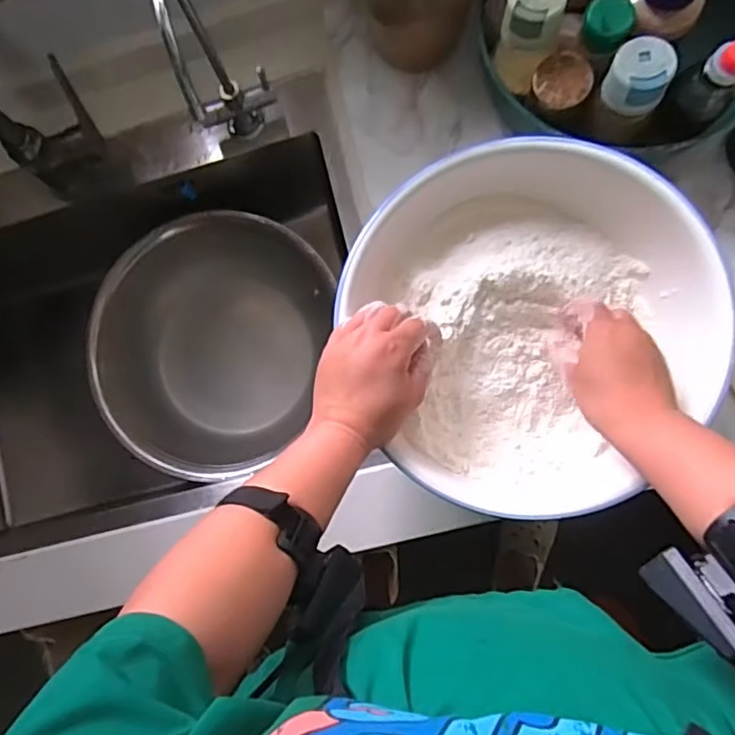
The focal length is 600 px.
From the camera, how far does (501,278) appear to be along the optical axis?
0.556m

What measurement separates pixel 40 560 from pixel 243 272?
429 millimetres

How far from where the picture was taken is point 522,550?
1261mm

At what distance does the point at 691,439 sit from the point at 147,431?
625 millimetres

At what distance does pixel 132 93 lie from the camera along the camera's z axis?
690 millimetres

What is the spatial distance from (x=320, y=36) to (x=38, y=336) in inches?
27.35

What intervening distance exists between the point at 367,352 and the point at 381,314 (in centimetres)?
4.0

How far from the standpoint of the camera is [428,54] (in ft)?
2.150

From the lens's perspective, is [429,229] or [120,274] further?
[120,274]

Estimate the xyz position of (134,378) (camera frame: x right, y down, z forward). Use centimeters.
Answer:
(-30.7, 1.7, 76.0)

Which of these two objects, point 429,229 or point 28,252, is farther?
point 28,252

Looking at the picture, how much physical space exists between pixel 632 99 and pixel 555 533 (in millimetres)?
981

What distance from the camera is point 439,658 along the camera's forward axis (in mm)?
338

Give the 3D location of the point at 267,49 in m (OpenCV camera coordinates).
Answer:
(-0.113, -0.349, 0.671)

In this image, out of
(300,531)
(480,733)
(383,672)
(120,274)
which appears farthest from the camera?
(120,274)

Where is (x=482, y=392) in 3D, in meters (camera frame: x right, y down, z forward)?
(0.109, 0.026, 0.584)

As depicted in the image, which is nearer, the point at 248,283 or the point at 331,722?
the point at 331,722

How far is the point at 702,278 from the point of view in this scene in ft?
1.749

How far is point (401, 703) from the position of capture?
1.031ft

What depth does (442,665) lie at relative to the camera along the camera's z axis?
333 millimetres

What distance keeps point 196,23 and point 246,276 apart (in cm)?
31.8

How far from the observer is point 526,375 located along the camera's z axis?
1.916 ft

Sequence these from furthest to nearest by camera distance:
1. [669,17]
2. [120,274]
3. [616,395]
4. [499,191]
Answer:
1. [120,274]
2. [499,191]
3. [669,17]
4. [616,395]
